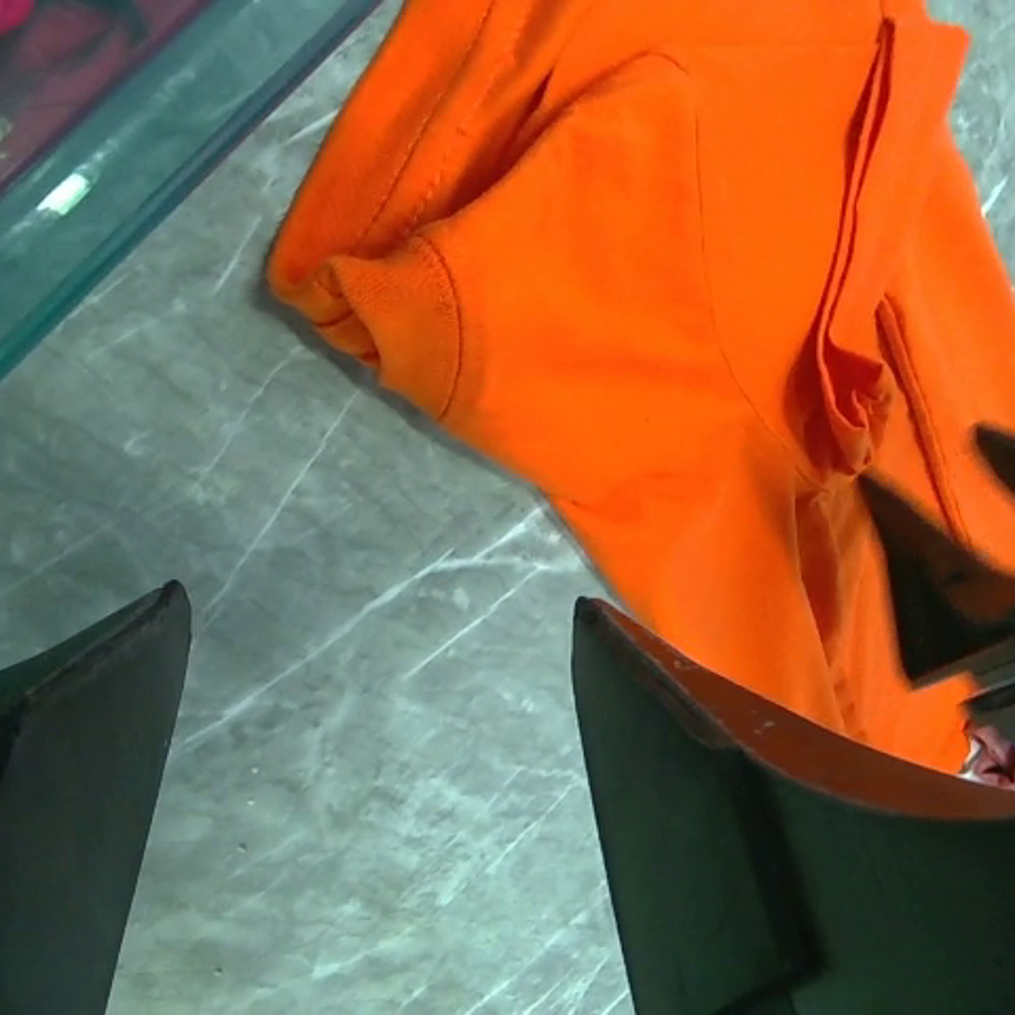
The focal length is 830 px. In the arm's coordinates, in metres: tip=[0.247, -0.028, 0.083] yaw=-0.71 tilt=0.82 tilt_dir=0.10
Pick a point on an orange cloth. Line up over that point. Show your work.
Orange cloth: pixel (660, 244)
Spot straight below the gripper: (215, 506)
Offset right in the picture ≈ 0.132 m
Offset up in the picture ≈ 0.062 m
Picture right, in the arm's axes = (cos(yaw), sin(yaw)) = (cos(-0.71), sin(-0.71)) = (0.758, -0.652)
Picture up, in the arm's axes = (-sin(yaw), cos(yaw)) = (0.652, 0.758)
Move = offset right × picture right + offset up × picture up = 0.132 × (0.758, -0.652) + 0.062 × (0.652, 0.758) = (0.140, -0.039) m
Target = tip + move = (0.247, -0.028) + (0.140, -0.039) = (0.387, -0.067) m
Length of the move = √(0.140² + (-0.039)²) = 0.145 m
Lined up to begin with (within 0.02 m)? 0.145 ≥ 0.02, so no
